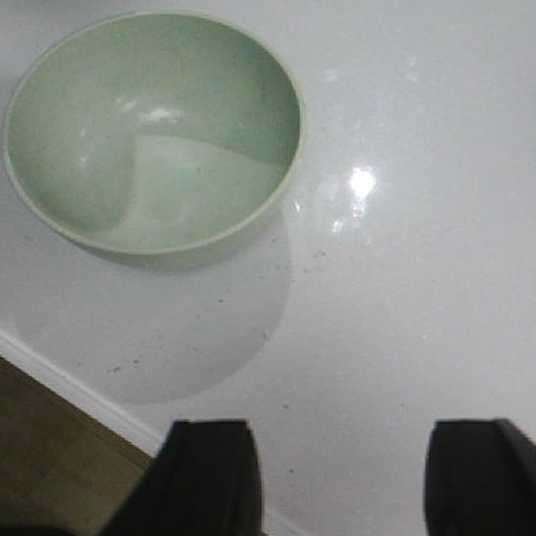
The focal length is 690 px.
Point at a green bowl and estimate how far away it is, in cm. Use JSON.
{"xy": [155, 134], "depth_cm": 36.4}
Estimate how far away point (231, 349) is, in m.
0.328
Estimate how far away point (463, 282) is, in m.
0.349
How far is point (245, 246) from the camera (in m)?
0.350
